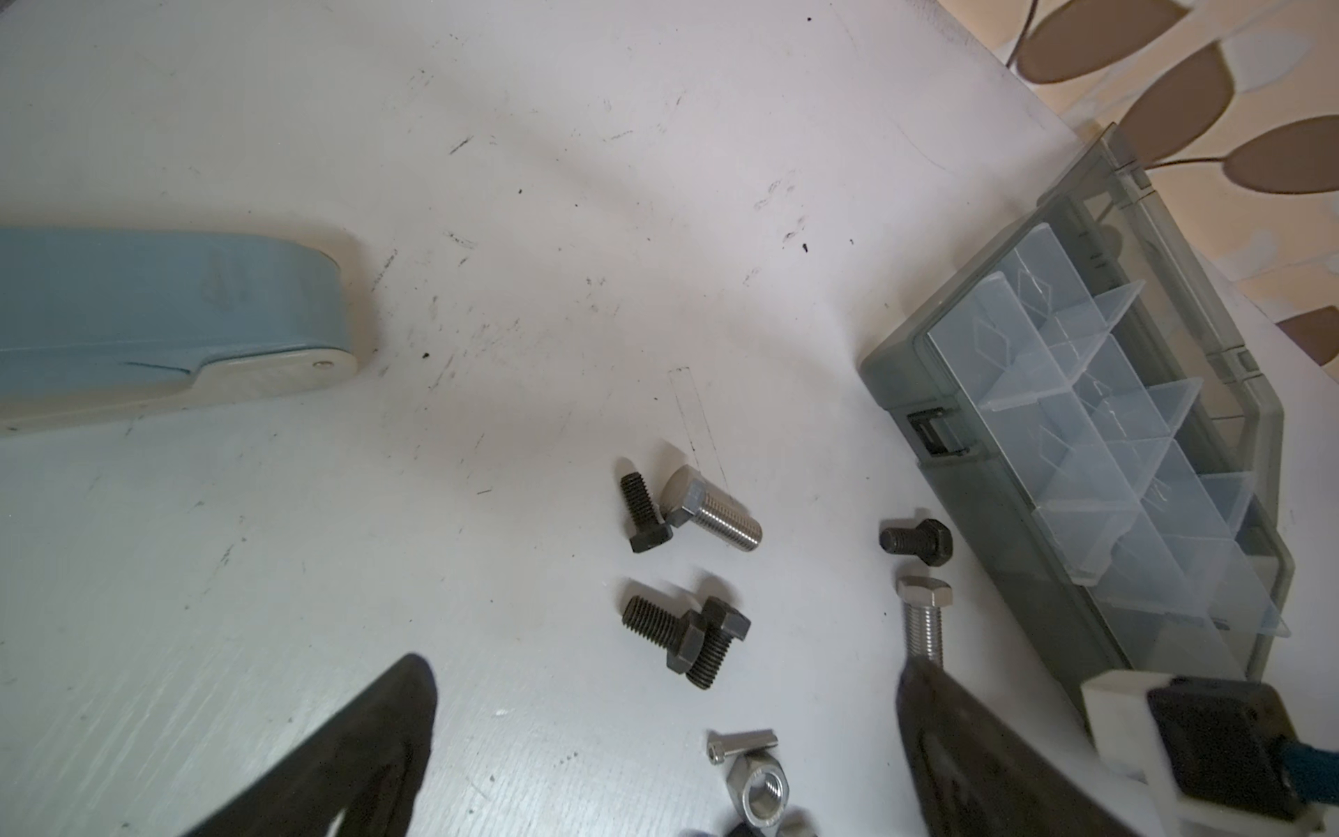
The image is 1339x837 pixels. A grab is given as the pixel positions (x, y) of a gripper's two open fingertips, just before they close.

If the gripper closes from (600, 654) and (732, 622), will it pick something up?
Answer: No

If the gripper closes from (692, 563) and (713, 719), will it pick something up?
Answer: Yes

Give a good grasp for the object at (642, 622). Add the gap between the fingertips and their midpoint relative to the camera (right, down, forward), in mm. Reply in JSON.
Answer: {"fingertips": [[645, 685], [709, 564]], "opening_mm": 56, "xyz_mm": [5, 87, 212]}

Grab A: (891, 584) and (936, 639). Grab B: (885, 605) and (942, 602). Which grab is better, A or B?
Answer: B

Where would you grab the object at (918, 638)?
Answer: [[869, 610], [958, 596]]

